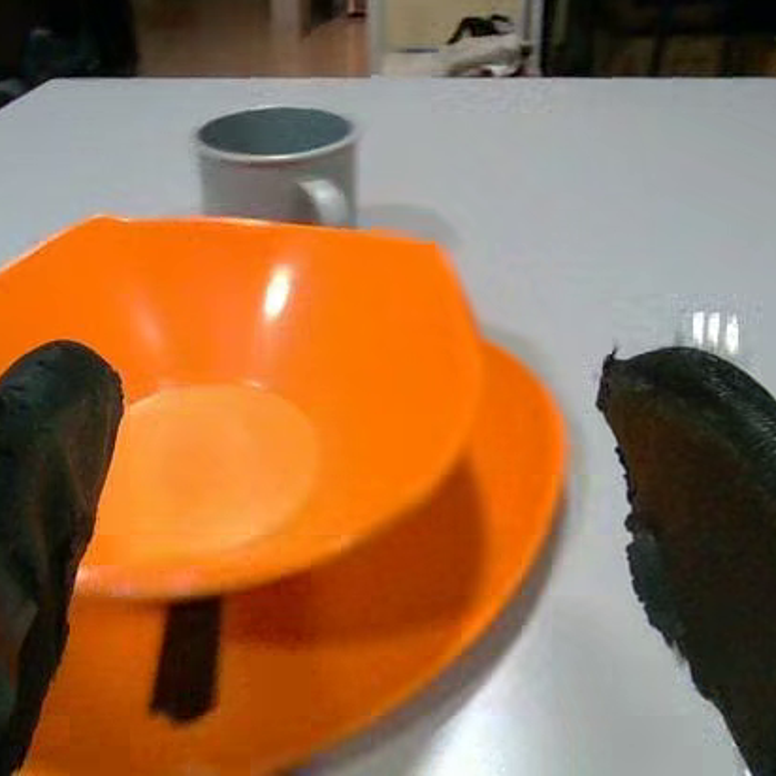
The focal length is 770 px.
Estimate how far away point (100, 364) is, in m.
0.097
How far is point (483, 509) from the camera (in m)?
0.241
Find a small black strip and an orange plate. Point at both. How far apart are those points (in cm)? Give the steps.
Small black strip: pixel (187, 654), depth ≈ 20.8 cm
Orange plate: pixel (460, 569), depth ≈ 22.1 cm
Gap across the image ≈ 7.9 cm
Depth gap = 22.1 - 20.8 = 1.3 cm
Distance = √(gap across the image² + depth gap²) = √(7.9² + 1.3²) = 8.0 cm
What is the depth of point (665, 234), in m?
0.419
